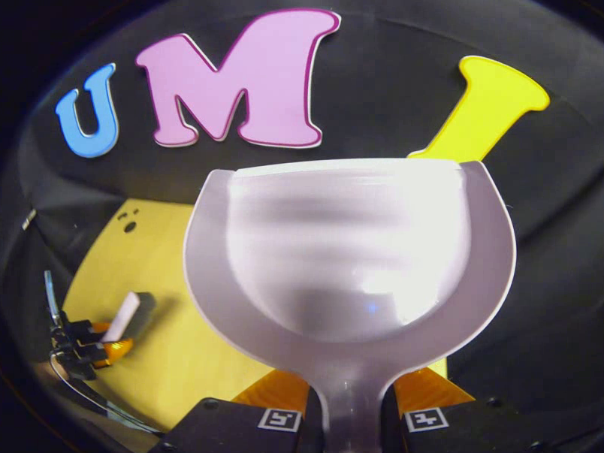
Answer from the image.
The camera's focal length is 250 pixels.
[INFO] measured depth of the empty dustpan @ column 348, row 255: 6.3 inches
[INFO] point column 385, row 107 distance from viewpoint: 11.7 inches
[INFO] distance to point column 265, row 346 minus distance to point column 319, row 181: -2.0 inches
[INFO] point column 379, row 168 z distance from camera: 6.3 inches
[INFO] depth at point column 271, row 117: 14.2 inches
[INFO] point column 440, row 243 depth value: 5.7 inches
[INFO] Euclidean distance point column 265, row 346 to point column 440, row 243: 5.4 inches
